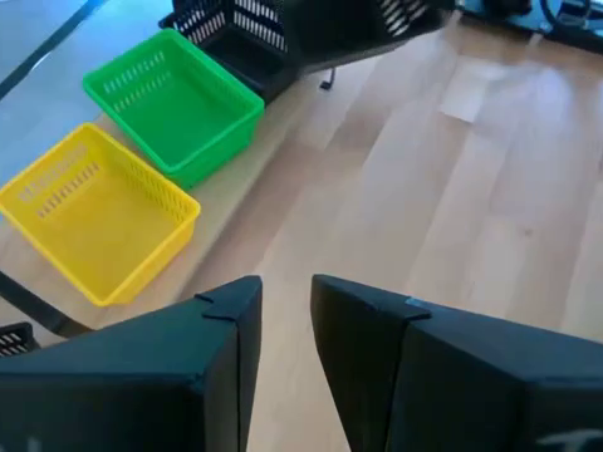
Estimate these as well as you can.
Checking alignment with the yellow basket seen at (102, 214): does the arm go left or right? I'd say left.
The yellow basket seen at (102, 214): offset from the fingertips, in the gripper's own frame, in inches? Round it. Move 6 inches to the left, 3 inches down and 12 inches forward.
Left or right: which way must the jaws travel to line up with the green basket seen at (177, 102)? For the green basket seen at (177, 102), it's left.
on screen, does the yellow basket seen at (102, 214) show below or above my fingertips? The yellow basket seen at (102, 214) appears above the fingertips in the frame.
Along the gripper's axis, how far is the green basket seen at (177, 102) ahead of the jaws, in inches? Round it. Looks like 15 inches.
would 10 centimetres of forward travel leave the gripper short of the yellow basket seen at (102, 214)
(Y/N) Y
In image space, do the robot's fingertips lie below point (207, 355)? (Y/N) N.
